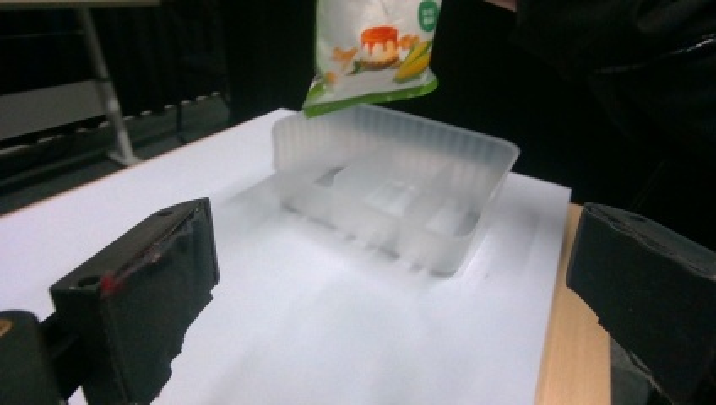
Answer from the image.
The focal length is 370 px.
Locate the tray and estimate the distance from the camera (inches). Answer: (397, 194), 18.0 in
